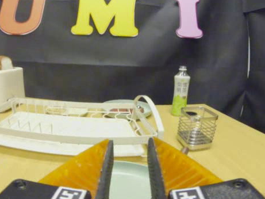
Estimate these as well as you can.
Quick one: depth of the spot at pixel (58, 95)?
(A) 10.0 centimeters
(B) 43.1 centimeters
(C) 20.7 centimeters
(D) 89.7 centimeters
(D)
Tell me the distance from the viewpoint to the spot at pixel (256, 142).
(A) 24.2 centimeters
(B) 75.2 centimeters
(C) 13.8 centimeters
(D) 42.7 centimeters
(D)
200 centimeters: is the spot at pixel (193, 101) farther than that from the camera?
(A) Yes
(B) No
(B)
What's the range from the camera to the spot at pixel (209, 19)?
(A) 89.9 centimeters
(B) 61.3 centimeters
(A)
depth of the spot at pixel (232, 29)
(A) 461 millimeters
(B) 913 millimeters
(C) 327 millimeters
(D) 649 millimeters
(B)
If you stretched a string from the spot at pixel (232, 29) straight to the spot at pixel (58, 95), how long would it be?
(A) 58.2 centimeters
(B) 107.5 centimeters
(B)
